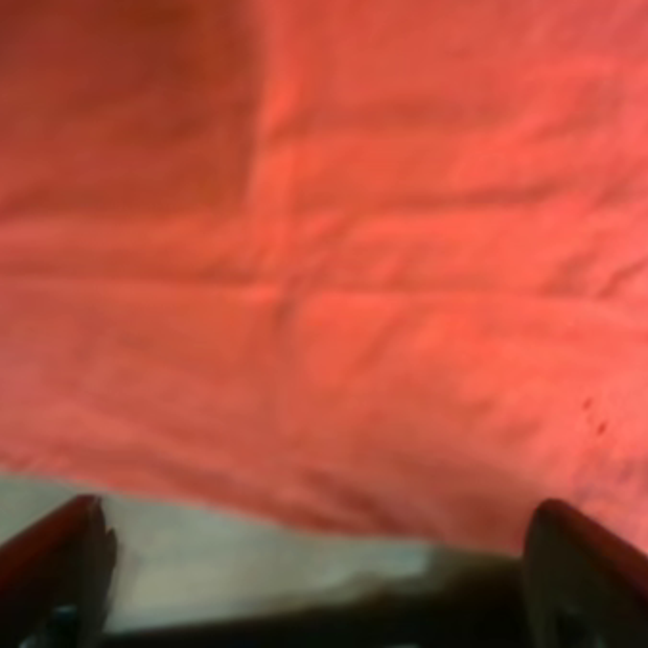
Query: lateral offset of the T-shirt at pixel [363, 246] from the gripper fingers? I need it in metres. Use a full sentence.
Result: The lateral offset of the T-shirt at pixel [363, 246] from the gripper fingertips is 0.013 m to the right.
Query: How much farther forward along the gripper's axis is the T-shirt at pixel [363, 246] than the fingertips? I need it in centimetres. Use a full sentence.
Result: Counting only the direction the gripper points, the T-shirt at pixel [363, 246] is ahead of the jaw tips by 10.5 cm.
